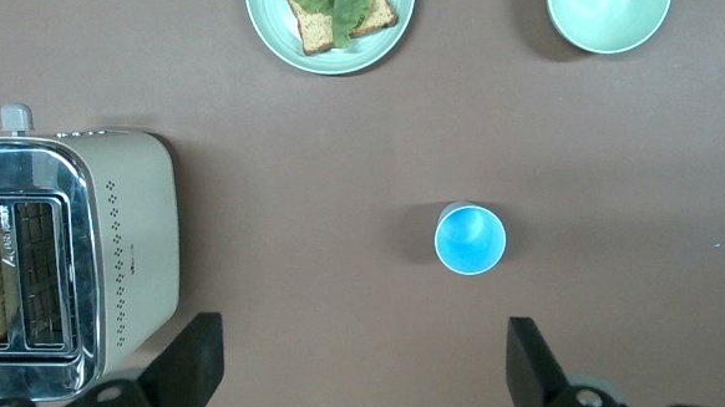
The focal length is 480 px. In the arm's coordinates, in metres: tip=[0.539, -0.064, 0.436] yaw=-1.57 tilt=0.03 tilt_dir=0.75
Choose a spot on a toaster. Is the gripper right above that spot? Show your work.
Toaster: at (86, 245)
Where the gripper would land: (396, 187)
Offset right in the image ≈ -0.281 m
Offset up in the image ≈ -0.029 m
Image right, in the arm's axes = (cos(yaw), sin(yaw)) = (cos(-1.57), sin(-1.57)) = (0.001, -1.000)
Image up, in the arm's axes = (-sin(yaw), cos(yaw)) = (1.000, 0.001)
Move = offset right × image right + offset up × image up = -0.281 × (0.001, -1.000) + (-0.029) × (1.000, 0.001) = (-0.029, 0.281) m
Goal = tip + move = (0.539, -0.064) + (-0.029, 0.281) = (0.510, 0.217) m
Length of the move = √((-0.029)² + 0.281²) = 0.282 m
Lined up (within 0.02 m)? 0.282 ≥ 0.02, so no
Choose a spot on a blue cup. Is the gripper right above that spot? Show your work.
Blue cup: at (471, 235)
Where the gripper would land: (396, 187)
Offset right in the image ≈ 0.092 m
Offset up in the image ≈ -0.060 m
Image right, in the arm's axes = (cos(yaw), sin(yaw)) = (cos(-1.57), sin(-1.57)) = (0.001, -1.000)
Image up, in the arm's axes = (-sin(yaw), cos(yaw)) = (1.000, 0.001)
Move = offset right × image right + offset up × image up = 0.092 × (0.001, -1.000) + (-0.060) × (1.000, 0.001) = (-0.060, -0.092) m
Goal = tip + move = (0.539, -0.064) + (-0.060, -0.092) = (0.479, -0.156) m
Length of the move = √((-0.060)² + (-0.092)²) = 0.110 m
Lined up (within 0.02 m)? 0.110 ≥ 0.02, so no
